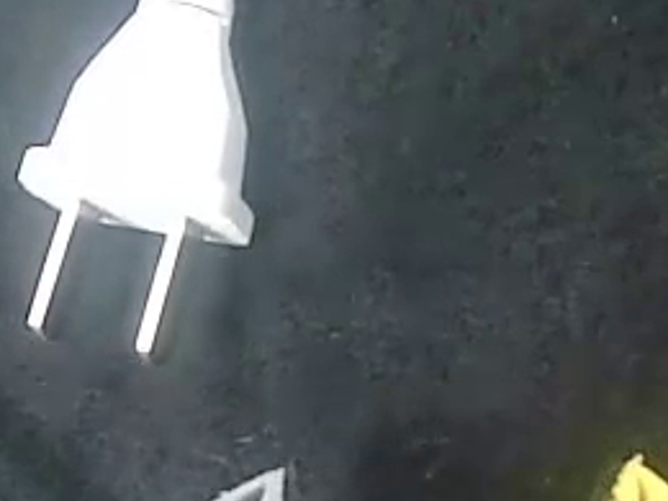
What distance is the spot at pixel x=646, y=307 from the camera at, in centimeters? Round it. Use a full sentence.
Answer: In camera coordinates, the spot at pixel x=646, y=307 has a depth of 13 centimeters.
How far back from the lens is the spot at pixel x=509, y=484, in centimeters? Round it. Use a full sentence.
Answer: The z-distance from the camera to the spot at pixel x=509, y=484 is 13 centimeters.
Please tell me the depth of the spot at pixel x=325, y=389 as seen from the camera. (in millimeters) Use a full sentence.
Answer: The spot at pixel x=325, y=389 has a depth from the camera of 133 millimeters.
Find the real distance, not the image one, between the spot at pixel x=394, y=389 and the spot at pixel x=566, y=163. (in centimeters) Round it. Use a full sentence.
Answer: The spot at pixel x=566, y=163 lies at a distance from the spot at pixel x=394, y=389 of about 3 centimeters.
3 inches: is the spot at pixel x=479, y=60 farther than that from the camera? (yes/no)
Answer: yes
